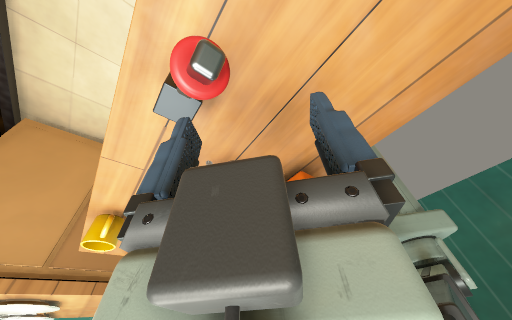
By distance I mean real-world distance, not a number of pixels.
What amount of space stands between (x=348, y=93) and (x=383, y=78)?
0.05m

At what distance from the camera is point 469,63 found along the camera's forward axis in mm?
254

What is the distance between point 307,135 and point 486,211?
9.198 feet

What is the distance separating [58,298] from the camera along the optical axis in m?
0.81

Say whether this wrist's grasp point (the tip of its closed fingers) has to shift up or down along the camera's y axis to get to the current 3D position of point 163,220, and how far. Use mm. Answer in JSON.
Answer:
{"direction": "down", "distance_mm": 56}

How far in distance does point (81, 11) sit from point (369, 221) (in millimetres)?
1287

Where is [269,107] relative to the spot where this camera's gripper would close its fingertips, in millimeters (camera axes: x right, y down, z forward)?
(24, -45, 123)

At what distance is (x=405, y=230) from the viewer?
71.2 cm

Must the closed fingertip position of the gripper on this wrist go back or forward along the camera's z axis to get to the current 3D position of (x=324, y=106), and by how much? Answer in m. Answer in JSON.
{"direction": "back", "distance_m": 0.031}

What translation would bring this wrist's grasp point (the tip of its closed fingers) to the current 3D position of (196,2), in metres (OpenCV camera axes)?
(-0.055, -0.122, 0.031)

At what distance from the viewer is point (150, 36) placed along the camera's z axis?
202mm

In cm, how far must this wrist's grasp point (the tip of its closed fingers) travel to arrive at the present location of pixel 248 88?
11.8

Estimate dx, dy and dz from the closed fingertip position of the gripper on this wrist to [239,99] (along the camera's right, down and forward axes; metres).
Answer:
(-0.019, -0.052, 0.109)

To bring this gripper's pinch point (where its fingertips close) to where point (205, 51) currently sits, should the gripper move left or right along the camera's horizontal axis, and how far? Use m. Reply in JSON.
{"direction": "left", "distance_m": 0.022}

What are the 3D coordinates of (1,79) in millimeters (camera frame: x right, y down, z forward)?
(-1274, -403, 942)

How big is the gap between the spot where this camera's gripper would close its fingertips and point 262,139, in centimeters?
16.7

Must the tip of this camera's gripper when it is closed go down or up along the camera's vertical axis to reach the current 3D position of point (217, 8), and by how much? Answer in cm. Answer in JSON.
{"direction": "up", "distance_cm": 12.0}

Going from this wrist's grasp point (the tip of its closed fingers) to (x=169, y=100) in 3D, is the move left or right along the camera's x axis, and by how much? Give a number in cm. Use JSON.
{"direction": "left", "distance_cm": 8.5}

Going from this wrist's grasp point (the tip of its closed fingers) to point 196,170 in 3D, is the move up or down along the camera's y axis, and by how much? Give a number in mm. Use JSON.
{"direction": "down", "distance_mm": 36}

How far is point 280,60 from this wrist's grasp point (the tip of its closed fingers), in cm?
12.2
